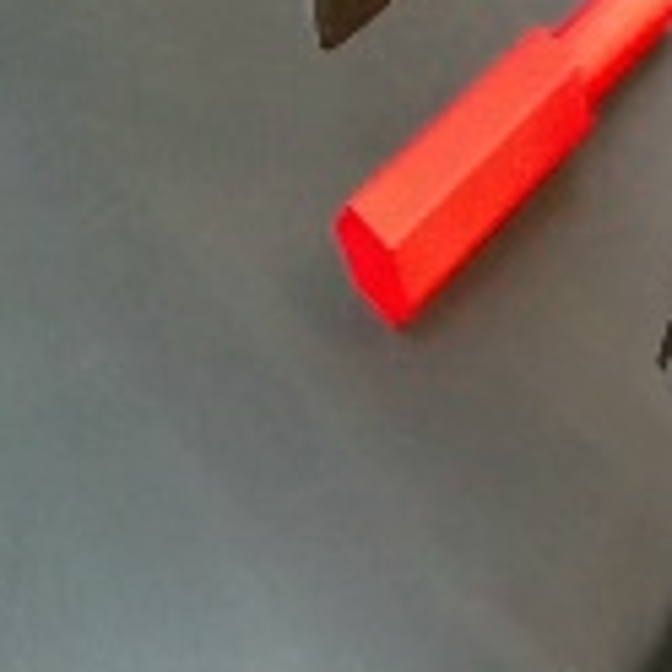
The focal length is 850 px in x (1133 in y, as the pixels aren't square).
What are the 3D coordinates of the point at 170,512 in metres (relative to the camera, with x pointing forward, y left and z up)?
(0.159, 0.029, -0.024)

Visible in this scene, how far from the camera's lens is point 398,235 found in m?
0.16

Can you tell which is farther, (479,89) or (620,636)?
(479,89)

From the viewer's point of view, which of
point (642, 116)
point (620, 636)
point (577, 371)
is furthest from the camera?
point (642, 116)

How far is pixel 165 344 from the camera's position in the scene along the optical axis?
0.18 metres

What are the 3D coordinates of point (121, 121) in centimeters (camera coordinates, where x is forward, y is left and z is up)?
(20.5, 4.9, 3.7)

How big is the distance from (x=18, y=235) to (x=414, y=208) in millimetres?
88

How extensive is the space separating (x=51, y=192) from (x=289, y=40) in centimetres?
6.1

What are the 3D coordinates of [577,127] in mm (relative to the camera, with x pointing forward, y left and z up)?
(176, -51, 33)

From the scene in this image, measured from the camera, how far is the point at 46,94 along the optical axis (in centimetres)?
21.1

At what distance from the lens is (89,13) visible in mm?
223

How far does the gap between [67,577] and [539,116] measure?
11.0cm

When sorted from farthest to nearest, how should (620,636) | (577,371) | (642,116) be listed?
(642,116)
(577,371)
(620,636)

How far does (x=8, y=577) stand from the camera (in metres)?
0.16

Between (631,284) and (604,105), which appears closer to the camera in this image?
(631,284)

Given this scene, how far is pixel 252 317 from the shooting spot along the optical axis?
0.580ft

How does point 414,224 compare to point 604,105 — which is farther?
point 604,105

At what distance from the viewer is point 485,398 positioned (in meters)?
0.16

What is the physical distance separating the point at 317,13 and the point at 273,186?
36mm

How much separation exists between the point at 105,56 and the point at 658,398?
0.14 m

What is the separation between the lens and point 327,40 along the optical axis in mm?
168

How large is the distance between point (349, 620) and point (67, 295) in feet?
0.26

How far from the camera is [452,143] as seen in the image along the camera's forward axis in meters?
0.17
